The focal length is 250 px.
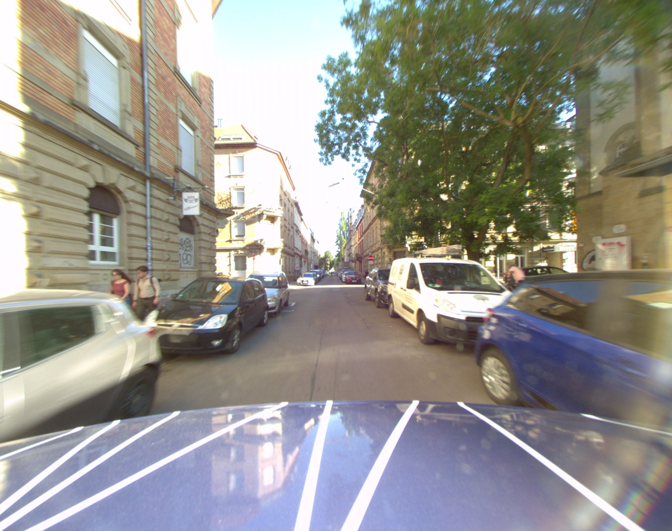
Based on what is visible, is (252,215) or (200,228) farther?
(252,215)

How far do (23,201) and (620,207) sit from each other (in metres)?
17.4

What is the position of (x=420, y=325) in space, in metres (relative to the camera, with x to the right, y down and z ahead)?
(1.74, 1.24, 5.27)

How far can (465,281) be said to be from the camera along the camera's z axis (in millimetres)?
6658

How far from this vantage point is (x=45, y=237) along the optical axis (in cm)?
512

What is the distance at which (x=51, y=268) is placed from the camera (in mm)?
5181

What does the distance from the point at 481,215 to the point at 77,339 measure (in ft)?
34.7

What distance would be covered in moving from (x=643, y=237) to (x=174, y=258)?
54.4 ft

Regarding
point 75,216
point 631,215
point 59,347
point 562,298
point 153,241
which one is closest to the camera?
point 59,347

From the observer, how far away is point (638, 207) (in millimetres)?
9327

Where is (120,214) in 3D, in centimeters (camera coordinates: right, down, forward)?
(-619, -145, 720)

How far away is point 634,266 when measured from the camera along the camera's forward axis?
939cm

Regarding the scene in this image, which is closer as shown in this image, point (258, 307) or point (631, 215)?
point (258, 307)

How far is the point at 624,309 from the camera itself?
184 centimetres

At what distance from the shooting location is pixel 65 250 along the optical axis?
548 cm

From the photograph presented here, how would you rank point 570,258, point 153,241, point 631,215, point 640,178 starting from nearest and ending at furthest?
1. point 640,178
2. point 153,241
3. point 631,215
4. point 570,258

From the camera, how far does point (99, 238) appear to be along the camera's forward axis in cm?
702

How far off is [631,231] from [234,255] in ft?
88.5

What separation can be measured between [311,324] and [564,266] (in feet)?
99.7

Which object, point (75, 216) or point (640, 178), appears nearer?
point (640, 178)

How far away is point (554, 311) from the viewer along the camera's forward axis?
7.73 feet

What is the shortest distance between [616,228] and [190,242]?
16912 millimetres

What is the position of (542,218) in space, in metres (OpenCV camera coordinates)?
(7.14, -1.61, 9.06)
